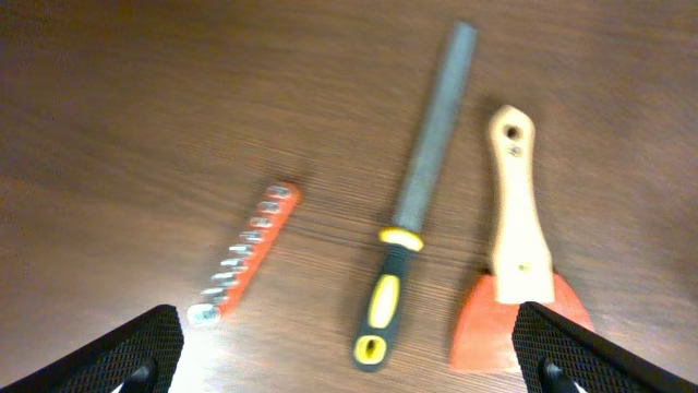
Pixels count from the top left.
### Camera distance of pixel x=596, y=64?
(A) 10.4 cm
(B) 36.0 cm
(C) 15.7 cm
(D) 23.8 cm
D

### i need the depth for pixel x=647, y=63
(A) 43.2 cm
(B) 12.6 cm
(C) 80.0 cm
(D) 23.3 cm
D

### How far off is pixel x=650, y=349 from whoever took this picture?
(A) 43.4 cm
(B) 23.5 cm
B

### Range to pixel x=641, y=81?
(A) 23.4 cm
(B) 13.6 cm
A

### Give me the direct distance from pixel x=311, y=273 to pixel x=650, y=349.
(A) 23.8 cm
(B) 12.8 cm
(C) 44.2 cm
A

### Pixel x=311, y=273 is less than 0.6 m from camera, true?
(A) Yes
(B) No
A

